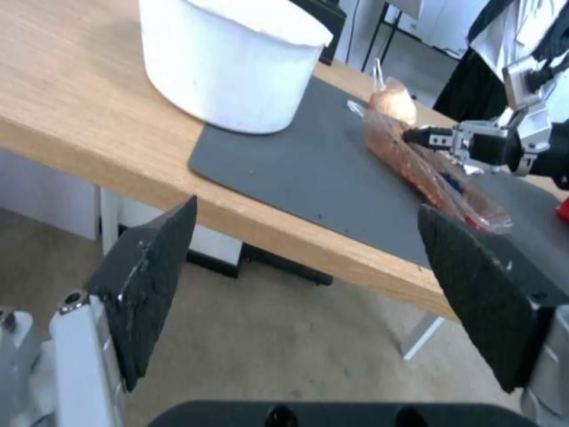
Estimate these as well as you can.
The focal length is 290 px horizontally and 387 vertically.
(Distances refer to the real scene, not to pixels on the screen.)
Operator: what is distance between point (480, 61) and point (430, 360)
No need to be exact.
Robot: 1.4m.
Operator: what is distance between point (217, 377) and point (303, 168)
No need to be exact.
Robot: 0.7m.
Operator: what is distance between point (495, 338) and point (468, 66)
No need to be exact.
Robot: 2.2m.
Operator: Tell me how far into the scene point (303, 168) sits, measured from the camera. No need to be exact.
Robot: 0.3m.
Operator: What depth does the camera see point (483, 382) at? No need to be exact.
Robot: 1.3m.
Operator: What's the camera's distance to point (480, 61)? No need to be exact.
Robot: 1.8m.
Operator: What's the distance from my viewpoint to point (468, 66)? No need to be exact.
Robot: 1.8m.
